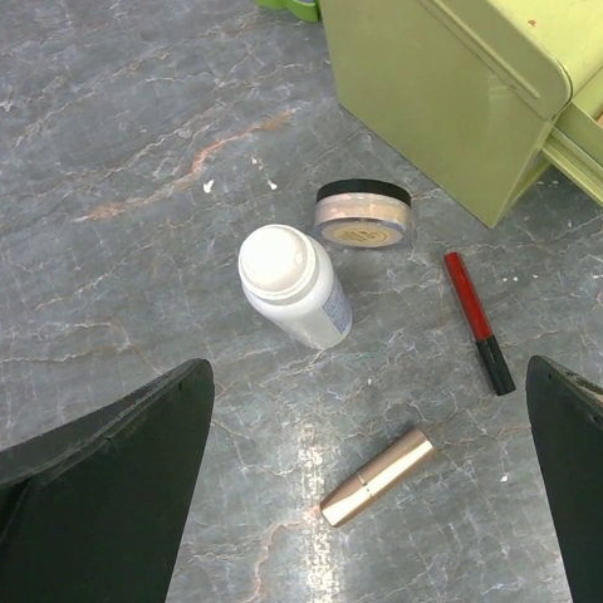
**Question:** Along the approach axis, how far is the rose-gold tube seen at <407, 452> ahead of the jaws? Answer in mm. Use a full sentence.
**Answer:** Projected onto the approach axis, the distance from the fingertips to the rose-gold tube seen at <407, 452> comes to 62mm.

**Question:** L/R offset to the tan compact seen at <363, 206> from the tips? Answer in mm. Use a full sentence.
**Answer:** With respect to the gripper tips, the lateral displacement of the tan compact seen at <363, 206> is 3mm left.

**Question:** How far should you strafe to line up with the white bottle? Answer in mm. Use a full sentence.
**Answer:** The off-center distance of the white bottle from the gripper centerline is 32mm left.

**Question:** Left or right: which way must the jaws travel to line up with the rose-gold tube seen at <407, 452>? Use a full sentence.
**Answer:** Aligning the TCP with the rose-gold tube seen at <407, 452> requires a shift to the right.

